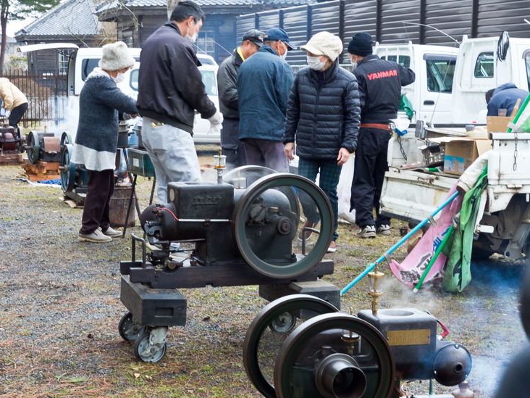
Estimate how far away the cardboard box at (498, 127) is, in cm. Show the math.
Endpoints: (486, 119), (510, 119)
Actual span: about 20.1 cm
Apparent span = 510 - 486 = 24 px
Focal length: about 770 px
Depth = focal length * actual span / apparent span = 770 * 20.1 / 24 = 644.9 cm
